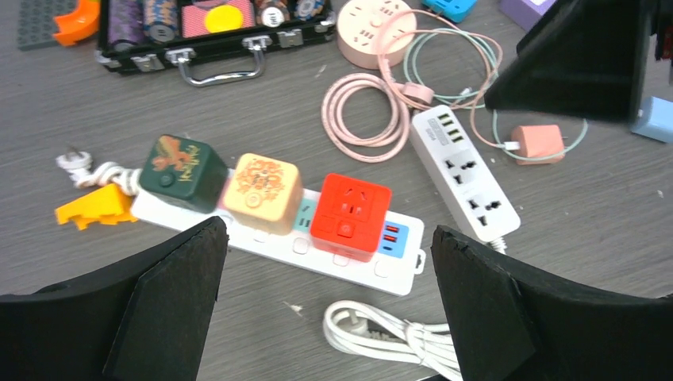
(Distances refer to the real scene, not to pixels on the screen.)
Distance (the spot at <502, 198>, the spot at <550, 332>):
31.3 centimeters
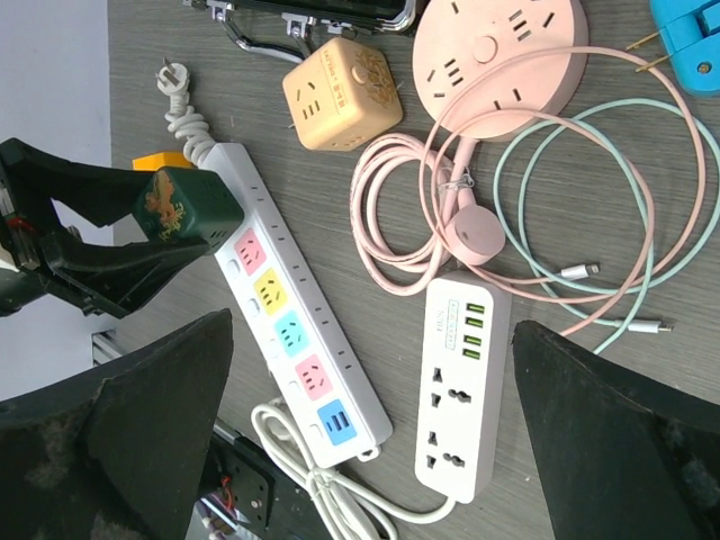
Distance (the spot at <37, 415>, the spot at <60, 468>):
0.8 centimeters
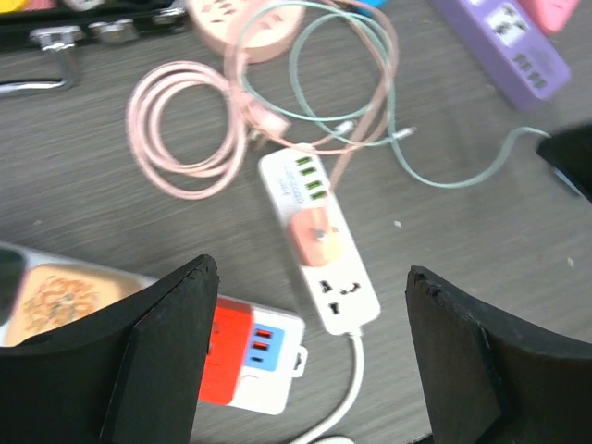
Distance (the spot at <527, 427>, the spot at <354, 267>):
26.6 centimeters
